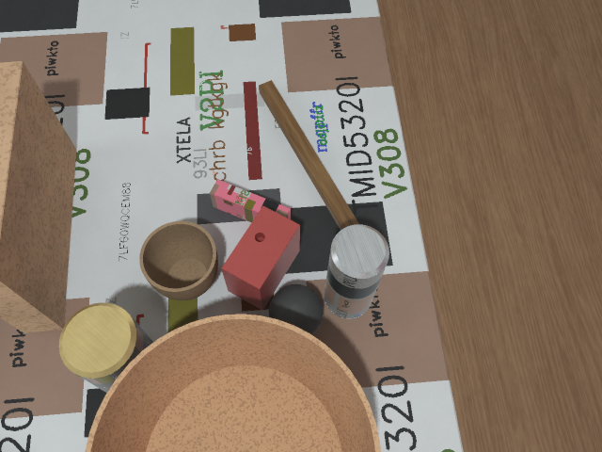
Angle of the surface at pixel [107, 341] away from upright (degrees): 90
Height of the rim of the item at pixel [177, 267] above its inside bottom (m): 0.06
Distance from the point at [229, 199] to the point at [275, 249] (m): 0.10
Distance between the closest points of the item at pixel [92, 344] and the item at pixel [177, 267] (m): 0.04
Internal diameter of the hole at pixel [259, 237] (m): 0.01
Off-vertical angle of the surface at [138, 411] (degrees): 11
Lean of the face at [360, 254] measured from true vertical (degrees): 90
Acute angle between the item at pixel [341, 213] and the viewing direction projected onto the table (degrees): 29
